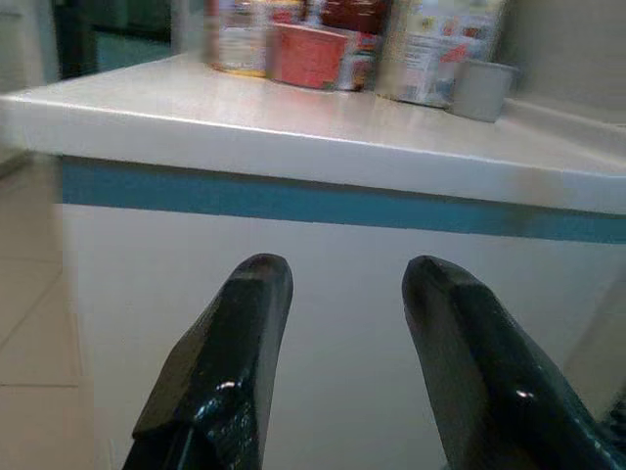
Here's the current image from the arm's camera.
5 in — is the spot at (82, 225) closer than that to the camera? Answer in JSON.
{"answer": false}

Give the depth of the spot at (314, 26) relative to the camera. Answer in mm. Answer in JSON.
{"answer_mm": 690}

